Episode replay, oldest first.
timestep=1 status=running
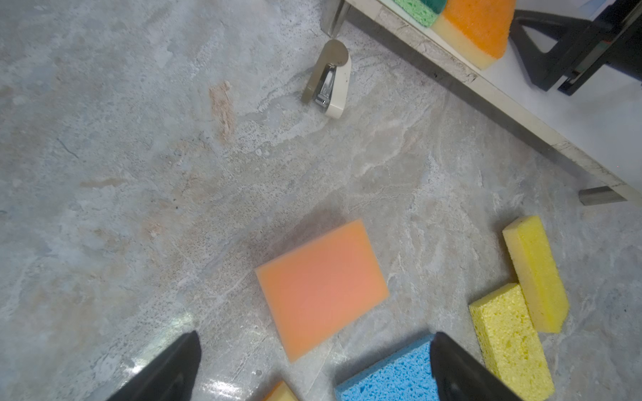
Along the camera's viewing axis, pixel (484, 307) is twenty-seven centimetres out.
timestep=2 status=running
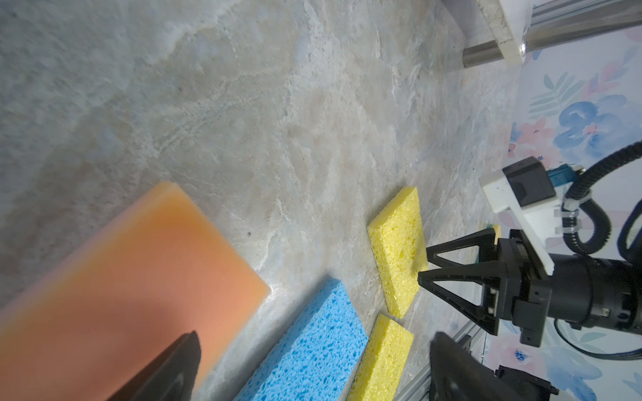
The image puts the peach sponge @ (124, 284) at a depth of eight centimetres.
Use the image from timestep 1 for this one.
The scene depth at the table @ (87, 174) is eighteen centimetres.
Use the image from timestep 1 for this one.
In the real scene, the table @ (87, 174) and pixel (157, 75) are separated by nine centimetres, point to point.
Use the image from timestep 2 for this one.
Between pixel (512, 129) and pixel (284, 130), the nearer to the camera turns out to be pixel (284, 130).
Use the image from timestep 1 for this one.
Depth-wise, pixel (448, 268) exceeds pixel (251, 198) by six centimetres.
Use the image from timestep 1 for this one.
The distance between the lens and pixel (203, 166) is twenty-one centimetres.
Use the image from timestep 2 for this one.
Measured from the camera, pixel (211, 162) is thirteen centimetres away.
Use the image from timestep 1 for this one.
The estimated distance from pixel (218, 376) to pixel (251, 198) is fourteen centimetres.
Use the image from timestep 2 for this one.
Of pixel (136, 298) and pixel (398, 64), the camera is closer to pixel (136, 298).
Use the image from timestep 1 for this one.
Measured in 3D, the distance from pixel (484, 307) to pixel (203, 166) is thirty-two centimetres.
